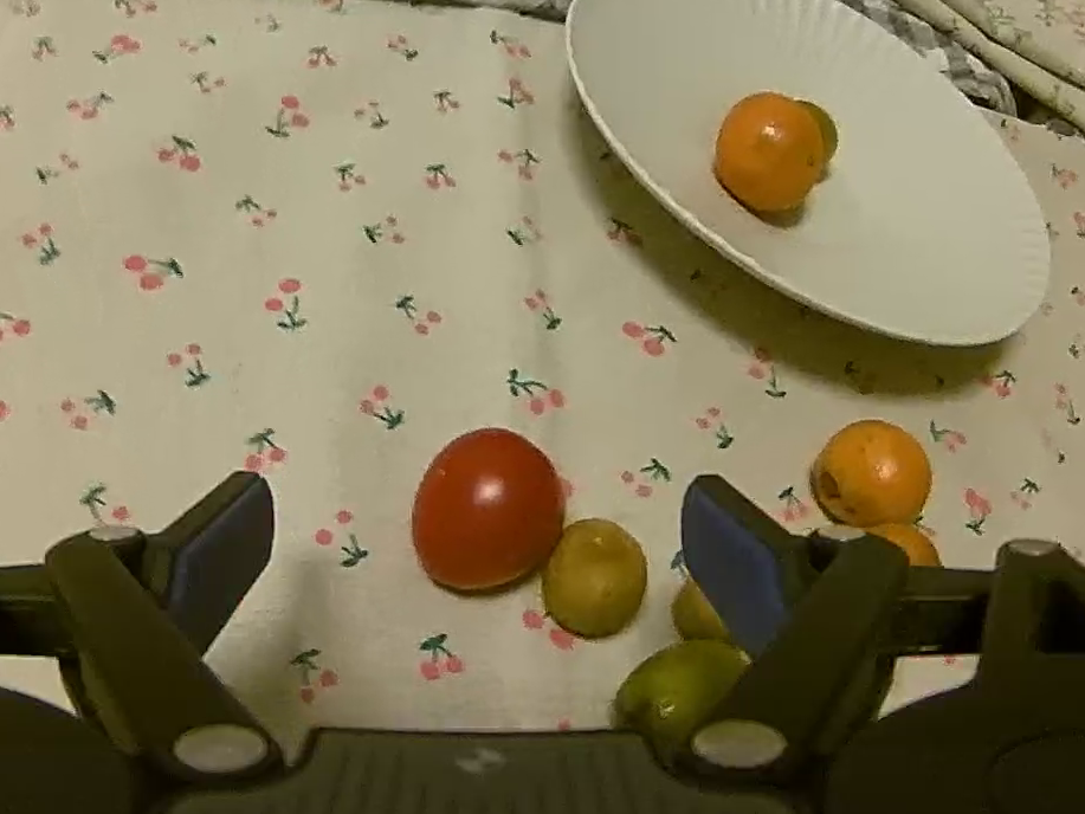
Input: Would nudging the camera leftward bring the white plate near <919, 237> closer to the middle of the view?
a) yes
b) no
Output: b)
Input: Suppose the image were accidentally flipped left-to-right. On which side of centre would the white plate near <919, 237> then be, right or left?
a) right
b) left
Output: b)
